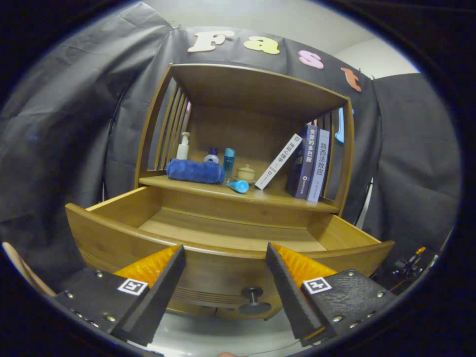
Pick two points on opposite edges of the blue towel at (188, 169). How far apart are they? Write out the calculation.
Actual span ~ 16.4 cm
Edges: (166, 168), (223, 173)
Span in pixels = sqrt((223 - 166)**2 + (173 - 168)**2) = 57 px
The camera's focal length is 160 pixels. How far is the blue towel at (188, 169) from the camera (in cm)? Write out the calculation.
Depth = focal length * actual span / span in pixels = 160 * 16.4 / 57 = 46.0 cm
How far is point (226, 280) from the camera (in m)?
0.15
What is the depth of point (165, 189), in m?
0.45
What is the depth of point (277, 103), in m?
0.51
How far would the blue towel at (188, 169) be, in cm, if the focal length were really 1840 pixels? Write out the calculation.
Depth = focal length * actual span / span in pixels = 1840 * 16.4 / 57 = 529.4 cm
